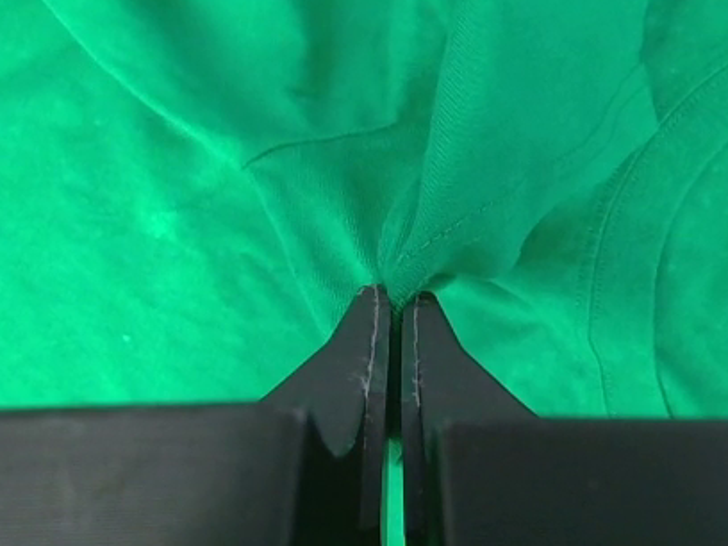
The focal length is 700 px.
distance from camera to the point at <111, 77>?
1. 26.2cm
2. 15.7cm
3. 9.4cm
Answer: 1
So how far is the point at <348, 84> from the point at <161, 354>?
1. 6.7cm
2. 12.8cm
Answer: 2
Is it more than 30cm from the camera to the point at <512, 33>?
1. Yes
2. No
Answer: 2
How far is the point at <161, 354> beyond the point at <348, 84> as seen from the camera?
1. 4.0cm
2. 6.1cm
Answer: 1
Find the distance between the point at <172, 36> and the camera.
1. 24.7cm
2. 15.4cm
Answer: 1
